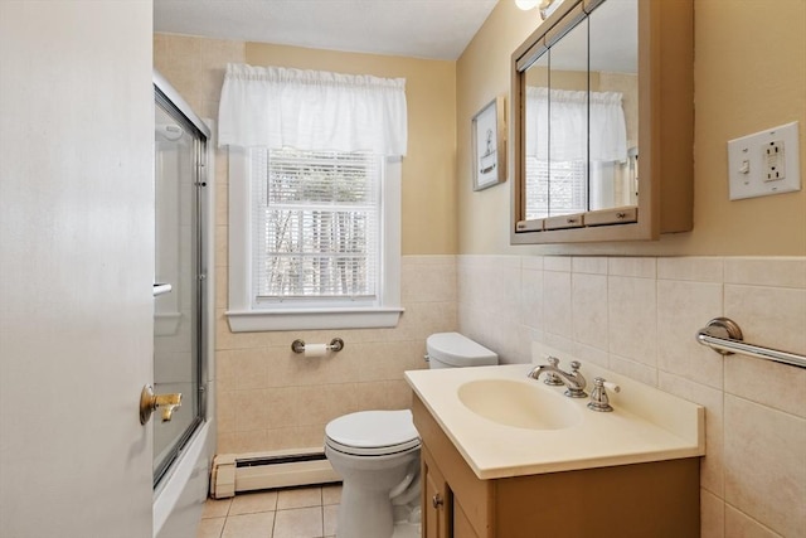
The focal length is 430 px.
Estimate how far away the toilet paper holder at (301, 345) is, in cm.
232.6
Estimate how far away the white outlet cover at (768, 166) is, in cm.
79.5
